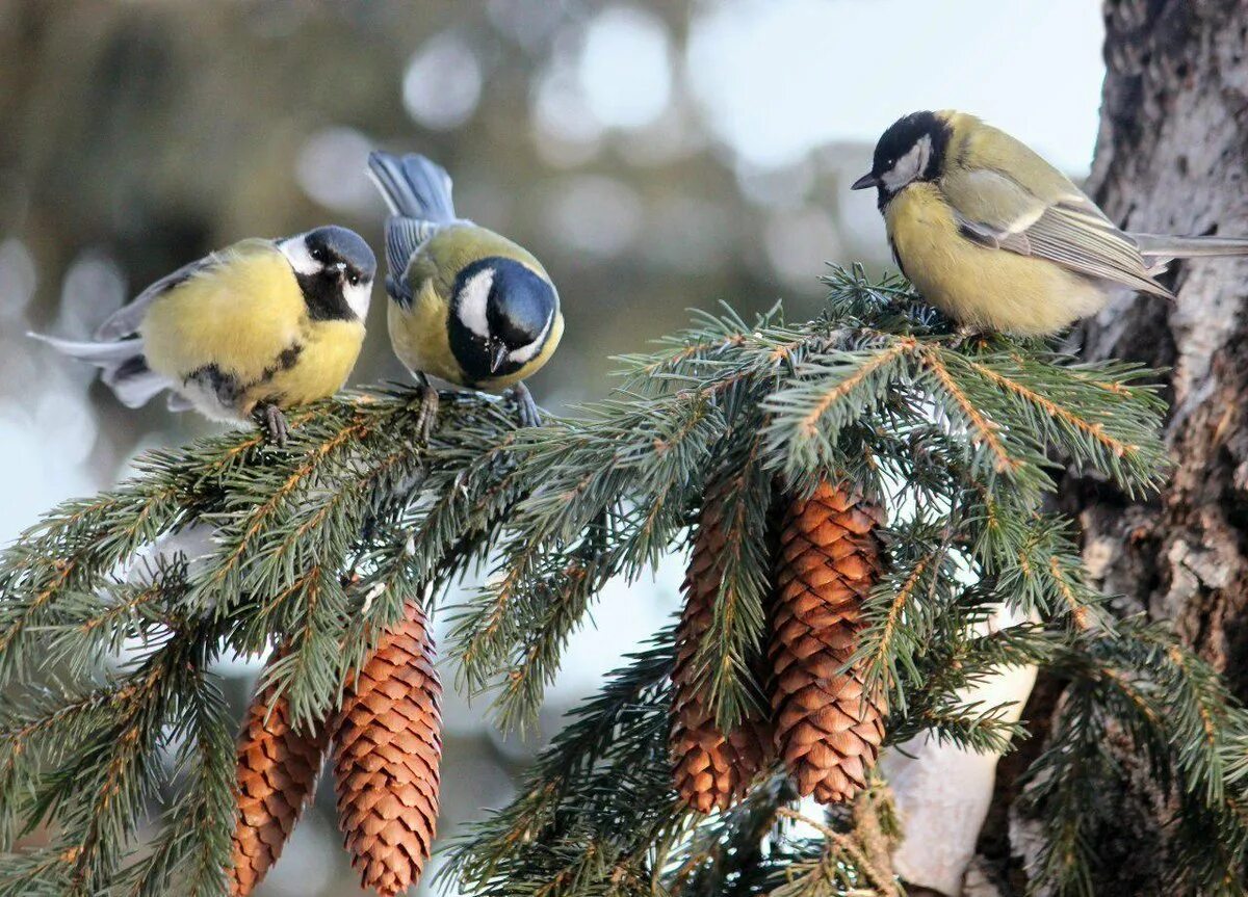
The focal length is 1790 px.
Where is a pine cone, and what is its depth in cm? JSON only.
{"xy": [691, 716], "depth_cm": 53.1}
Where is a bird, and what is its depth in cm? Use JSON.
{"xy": [241, 330], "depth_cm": 74.0}
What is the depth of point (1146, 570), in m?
0.66
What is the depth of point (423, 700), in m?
0.57
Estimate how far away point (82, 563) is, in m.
0.58
